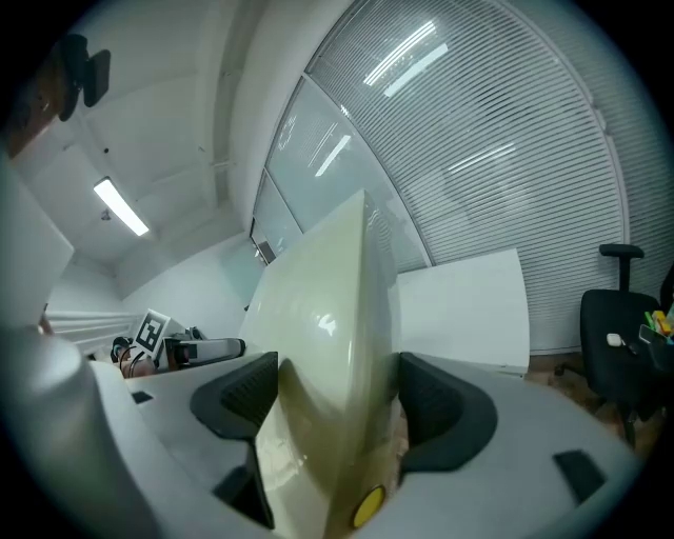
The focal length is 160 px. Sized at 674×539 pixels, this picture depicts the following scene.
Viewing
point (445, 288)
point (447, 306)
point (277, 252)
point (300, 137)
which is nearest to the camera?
point (447, 306)

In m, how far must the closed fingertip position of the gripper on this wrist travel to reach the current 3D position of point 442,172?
0.850

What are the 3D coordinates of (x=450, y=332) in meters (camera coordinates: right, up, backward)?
(0.305, -0.169, -0.362)

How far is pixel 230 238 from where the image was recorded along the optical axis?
9.024 ft

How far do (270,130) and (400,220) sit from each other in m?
1.472

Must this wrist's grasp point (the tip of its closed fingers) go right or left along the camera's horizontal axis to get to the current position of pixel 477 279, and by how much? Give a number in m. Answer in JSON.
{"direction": "right", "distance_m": 0.524}

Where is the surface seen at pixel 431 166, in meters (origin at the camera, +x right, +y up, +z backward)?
(0.441, 0.486, -0.608)

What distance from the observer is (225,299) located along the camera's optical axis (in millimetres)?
2489

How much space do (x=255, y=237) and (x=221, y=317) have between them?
5.306 feet

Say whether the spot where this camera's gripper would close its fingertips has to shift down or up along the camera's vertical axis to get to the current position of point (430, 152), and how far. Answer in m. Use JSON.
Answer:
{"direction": "up", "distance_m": 0.598}

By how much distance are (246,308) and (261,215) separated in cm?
169.5

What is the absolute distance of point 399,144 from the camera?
0.646 metres

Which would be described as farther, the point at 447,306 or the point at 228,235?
the point at 228,235

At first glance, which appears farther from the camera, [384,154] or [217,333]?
[217,333]

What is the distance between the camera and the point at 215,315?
91.97 inches

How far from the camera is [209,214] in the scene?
2.606m

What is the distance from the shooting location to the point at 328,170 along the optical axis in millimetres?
1016

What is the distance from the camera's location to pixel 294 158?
1.164 metres

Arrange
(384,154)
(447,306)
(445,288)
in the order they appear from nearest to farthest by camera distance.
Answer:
(447,306) < (445,288) < (384,154)

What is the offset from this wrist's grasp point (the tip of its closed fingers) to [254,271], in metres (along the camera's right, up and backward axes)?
(-1.596, 0.031, -2.758)

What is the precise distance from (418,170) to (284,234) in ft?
5.209

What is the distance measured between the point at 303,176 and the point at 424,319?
1317 mm

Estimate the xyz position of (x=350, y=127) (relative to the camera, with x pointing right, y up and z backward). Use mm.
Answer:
(74, 833, -747)

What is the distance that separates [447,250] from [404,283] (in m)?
0.293

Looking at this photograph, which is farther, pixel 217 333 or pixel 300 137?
pixel 217 333

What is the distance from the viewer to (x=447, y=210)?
0.657 m

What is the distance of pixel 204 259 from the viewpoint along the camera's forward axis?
2430 mm
